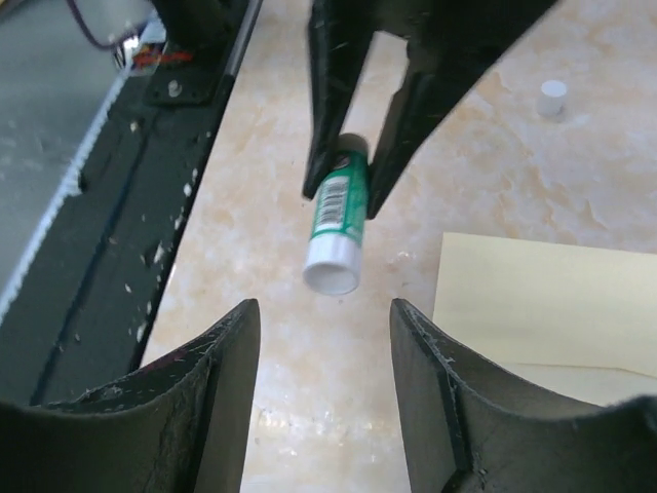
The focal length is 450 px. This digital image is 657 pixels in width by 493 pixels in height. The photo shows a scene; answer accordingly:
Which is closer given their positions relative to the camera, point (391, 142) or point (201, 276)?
point (391, 142)

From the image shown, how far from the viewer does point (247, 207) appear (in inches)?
14.22

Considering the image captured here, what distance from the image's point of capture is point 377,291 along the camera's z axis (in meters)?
0.31

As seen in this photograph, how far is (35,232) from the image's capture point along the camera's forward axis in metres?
0.38

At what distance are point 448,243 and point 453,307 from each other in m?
0.05

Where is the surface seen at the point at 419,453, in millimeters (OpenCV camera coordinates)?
(21, 49, 103)

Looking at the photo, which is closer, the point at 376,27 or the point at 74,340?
the point at 376,27

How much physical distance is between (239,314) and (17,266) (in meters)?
0.33

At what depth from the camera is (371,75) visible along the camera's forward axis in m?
0.42

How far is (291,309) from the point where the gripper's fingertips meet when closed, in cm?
16.4

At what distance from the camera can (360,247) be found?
0.15 m

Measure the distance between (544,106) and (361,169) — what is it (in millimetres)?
257

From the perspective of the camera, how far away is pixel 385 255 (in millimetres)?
320

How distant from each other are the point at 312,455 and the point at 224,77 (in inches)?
14.19

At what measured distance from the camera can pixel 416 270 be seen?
0.31 metres

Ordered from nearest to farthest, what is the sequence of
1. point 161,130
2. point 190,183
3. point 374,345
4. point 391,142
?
point 391,142, point 374,345, point 190,183, point 161,130

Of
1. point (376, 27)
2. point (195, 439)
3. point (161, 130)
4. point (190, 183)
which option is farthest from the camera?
point (161, 130)

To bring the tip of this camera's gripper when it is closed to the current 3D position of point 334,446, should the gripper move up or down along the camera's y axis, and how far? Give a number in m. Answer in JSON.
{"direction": "down", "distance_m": 0.097}

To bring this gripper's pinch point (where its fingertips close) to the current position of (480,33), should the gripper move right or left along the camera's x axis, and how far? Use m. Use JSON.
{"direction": "right", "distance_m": 0.046}

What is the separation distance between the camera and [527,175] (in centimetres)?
33.5

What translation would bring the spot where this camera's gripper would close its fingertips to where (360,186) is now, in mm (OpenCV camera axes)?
(13, -44, 20)

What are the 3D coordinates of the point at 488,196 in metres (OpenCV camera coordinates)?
(0.120, -0.037, 0.330)

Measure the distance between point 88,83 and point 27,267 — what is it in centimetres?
22.1

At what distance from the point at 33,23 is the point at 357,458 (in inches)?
24.64

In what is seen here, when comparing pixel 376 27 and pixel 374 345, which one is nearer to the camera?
pixel 376 27

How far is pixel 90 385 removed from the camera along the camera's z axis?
30.3 centimetres

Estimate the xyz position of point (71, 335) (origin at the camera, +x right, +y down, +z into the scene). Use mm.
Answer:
(-187, 65, 324)
